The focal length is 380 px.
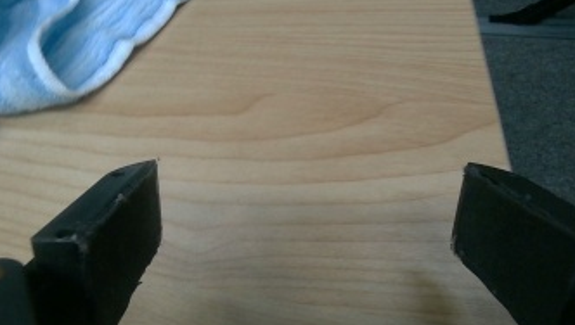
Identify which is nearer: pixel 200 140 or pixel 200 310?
pixel 200 310

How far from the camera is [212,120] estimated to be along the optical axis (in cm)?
15.8

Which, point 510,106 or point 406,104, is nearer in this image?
point 406,104

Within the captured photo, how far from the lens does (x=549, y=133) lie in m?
0.942

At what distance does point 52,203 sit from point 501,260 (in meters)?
0.145

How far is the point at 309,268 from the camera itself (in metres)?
0.118

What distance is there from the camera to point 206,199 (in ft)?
0.443

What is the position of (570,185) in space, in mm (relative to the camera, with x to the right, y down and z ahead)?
(625, 52, 858)

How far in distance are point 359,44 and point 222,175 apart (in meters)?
0.095

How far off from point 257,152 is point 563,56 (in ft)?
4.142

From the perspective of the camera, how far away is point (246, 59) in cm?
18.1

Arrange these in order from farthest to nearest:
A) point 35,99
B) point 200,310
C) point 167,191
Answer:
1. point 35,99
2. point 167,191
3. point 200,310

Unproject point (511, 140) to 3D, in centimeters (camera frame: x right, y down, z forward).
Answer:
(54.3, -5.2, 93.6)

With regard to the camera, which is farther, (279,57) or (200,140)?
(279,57)

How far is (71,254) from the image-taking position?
6.0 cm

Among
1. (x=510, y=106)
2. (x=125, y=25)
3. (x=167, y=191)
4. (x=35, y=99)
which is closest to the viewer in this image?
(x=167, y=191)

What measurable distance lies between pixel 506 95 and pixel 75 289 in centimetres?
115.4

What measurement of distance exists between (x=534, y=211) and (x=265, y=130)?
0.329ft

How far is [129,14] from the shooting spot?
211 mm

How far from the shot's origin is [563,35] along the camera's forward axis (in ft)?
3.740

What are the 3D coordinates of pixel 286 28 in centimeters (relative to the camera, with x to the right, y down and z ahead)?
(-0.1, -6.9, 19.4)

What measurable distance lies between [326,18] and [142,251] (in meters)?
0.157

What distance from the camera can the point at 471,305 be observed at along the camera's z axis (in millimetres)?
110
